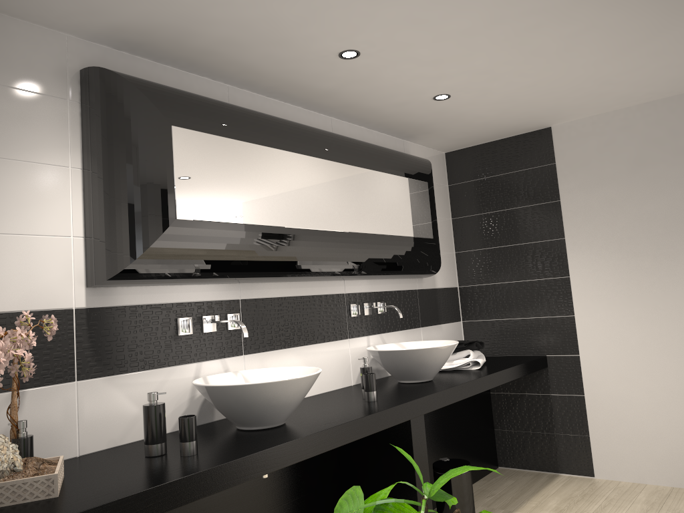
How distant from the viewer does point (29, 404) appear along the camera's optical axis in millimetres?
2127

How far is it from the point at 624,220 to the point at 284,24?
2797mm

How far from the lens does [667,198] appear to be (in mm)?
3906

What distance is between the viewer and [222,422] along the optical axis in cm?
271

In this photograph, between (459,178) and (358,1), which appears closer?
(358,1)

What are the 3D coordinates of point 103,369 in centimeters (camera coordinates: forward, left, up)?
(236, 95, -53)

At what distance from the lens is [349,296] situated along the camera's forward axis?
3678 mm

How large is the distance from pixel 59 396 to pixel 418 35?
2.13 m

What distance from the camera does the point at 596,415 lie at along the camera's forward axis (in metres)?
4.13

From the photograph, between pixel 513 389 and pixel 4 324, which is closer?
pixel 4 324

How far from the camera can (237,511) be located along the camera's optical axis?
8.39 feet

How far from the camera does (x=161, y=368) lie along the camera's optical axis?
2577 mm

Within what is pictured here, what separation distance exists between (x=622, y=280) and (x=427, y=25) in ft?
8.01

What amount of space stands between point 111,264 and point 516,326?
10.5ft

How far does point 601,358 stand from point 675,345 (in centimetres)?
47

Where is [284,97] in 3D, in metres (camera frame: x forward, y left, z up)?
(3.37, 0.33, 0.79)

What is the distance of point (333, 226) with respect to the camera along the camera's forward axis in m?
3.23

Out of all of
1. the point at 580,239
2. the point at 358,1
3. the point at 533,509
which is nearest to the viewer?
the point at 358,1

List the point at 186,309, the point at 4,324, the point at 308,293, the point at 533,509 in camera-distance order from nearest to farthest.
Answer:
the point at 4,324 → the point at 186,309 → the point at 308,293 → the point at 533,509

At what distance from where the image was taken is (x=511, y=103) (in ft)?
12.4

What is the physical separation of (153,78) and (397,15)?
1149mm

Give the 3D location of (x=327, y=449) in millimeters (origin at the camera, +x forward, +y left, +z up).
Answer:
(2360, 57, -846)

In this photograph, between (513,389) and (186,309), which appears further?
(513,389)
